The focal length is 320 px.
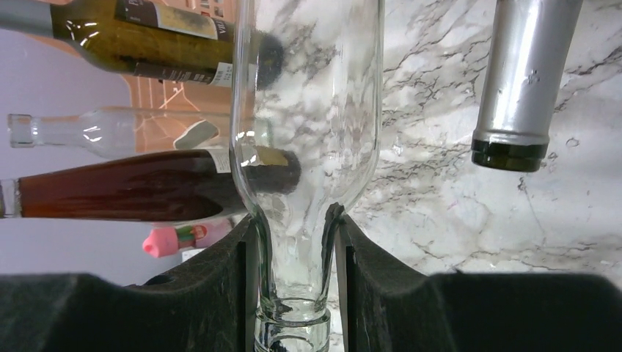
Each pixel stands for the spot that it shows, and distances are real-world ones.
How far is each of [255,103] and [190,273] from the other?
58 millimetres

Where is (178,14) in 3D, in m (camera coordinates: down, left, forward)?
(-0.164, 0.134, 0.316)

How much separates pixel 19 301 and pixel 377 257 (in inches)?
3.01

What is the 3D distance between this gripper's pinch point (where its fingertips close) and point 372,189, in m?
0.161

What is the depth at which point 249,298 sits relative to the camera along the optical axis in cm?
10.4

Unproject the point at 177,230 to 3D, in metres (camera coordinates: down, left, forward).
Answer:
(0.078, 0.199, 0.470)

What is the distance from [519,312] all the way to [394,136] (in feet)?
0.836

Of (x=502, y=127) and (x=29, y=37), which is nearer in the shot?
(x=502, y=127)

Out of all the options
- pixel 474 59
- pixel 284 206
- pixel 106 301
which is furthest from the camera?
pixel 474 59

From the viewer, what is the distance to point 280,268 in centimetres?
12.1

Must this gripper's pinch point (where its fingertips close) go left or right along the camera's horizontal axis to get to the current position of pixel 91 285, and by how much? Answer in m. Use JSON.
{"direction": "left", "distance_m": 0.019}

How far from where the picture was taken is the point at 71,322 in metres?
0.032

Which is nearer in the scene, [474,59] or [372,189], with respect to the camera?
[474,59]

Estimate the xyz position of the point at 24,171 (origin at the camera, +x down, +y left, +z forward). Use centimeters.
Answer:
(-1.3, 54.9, 60.0)

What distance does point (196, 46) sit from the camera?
0.327 metres

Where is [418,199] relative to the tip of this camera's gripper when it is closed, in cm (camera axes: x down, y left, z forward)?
(-0.1, -9.3, 11.3)

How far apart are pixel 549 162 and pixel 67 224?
792 mm

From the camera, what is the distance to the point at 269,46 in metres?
0.106

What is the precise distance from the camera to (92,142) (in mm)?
309

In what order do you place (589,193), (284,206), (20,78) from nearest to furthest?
1. (284,206)
2. (589,193)
3. (20,78)

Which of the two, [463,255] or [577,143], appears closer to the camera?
[577,143]

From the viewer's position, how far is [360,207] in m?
0.311

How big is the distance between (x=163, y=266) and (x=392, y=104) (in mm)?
702

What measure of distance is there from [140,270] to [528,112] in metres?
0.809

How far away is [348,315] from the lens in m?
0.095

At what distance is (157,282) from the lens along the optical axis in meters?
0.070

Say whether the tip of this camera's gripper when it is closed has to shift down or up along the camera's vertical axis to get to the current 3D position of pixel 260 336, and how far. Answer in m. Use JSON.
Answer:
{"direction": "down", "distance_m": 0.040}
